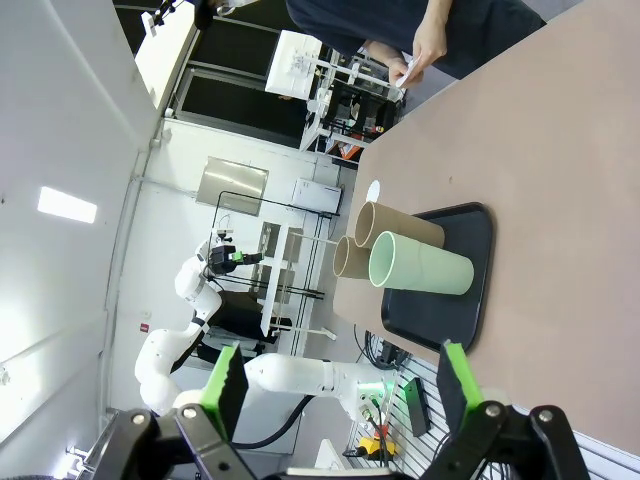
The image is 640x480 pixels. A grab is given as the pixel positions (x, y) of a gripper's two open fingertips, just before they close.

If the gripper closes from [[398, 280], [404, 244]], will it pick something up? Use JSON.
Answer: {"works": false, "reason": "too_narrow"}

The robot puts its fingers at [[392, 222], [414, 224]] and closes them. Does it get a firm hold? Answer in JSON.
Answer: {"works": false, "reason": "misses"}

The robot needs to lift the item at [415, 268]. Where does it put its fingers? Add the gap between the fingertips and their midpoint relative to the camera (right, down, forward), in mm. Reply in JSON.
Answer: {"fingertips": [[397, 291], [406, 233]], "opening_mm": 90, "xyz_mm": [123, 22, 541]}

